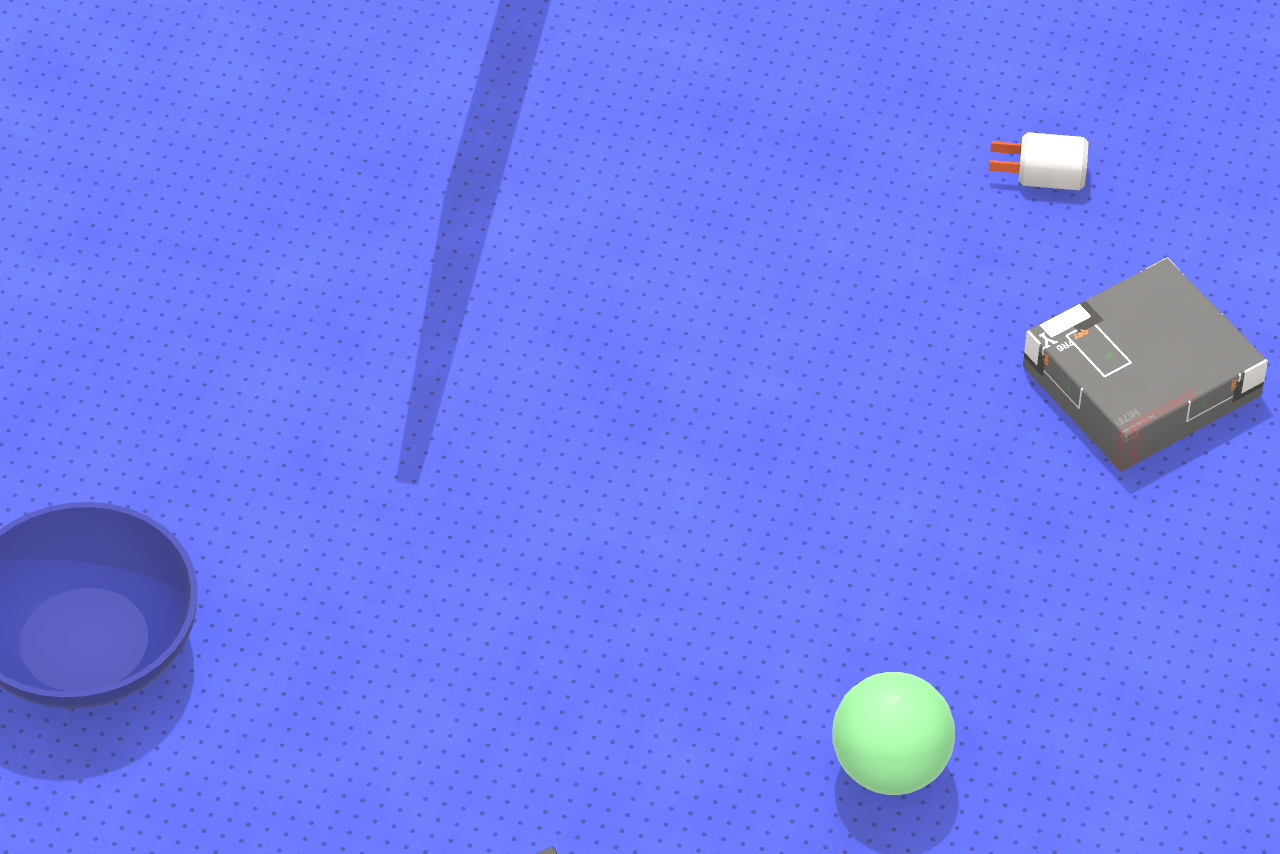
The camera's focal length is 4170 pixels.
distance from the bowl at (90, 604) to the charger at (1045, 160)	0.52 m
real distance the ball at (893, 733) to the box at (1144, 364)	0.26 m
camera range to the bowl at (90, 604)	1.90 m
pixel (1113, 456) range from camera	1.95 m
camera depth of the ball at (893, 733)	1.80 m
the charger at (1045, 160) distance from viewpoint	2.05 m
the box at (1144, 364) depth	1.96 m
